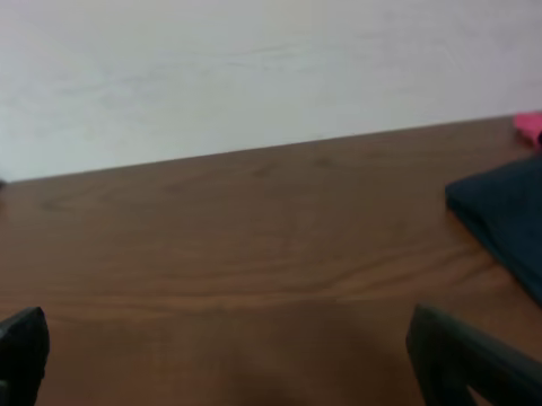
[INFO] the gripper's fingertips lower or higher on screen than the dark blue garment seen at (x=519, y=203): Lower.
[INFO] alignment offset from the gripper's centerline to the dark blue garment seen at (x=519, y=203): 27cm to the right, then 7cm down.
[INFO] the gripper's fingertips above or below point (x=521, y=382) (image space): Above.
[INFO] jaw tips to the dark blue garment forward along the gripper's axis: 23cm.
